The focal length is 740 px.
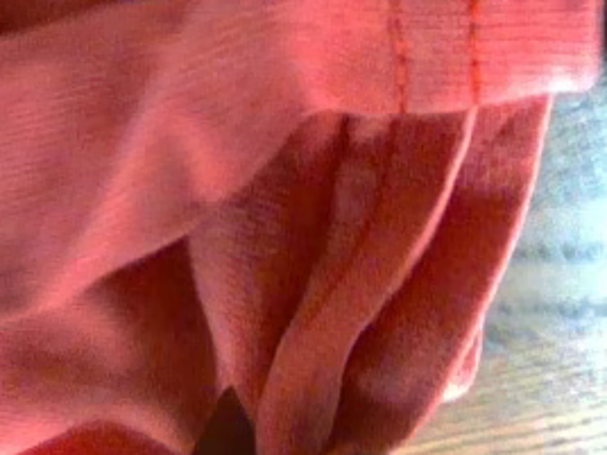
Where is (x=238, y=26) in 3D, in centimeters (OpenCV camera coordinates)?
(-0.8, -2.5, 8.8)

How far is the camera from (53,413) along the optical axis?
0.390 feet

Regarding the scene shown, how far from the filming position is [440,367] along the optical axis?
0.097m

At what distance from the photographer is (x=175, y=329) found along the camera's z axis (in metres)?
0.115

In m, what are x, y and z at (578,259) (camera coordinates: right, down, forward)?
(0.042, 0.005, 0.113)

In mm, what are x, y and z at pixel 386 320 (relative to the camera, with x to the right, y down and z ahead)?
(11, 12, 97)

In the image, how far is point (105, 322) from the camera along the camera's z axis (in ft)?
0.376

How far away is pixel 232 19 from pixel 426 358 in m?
0.050

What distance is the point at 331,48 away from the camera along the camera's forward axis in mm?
87

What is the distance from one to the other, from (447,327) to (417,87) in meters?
0.032

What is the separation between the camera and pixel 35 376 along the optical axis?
116 millimetres

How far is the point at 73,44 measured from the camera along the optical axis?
0.096 m

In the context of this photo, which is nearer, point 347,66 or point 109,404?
point 347,66

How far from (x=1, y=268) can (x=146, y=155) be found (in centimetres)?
3.0

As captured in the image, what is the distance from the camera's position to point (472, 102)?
0.089 metres

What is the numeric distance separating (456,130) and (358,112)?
12 millimetres

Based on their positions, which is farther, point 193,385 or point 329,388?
point 193,385

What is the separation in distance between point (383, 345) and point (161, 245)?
1.32 inches

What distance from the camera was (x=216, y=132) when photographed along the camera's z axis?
0.094 m

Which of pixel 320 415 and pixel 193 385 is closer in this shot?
pixel 320 415
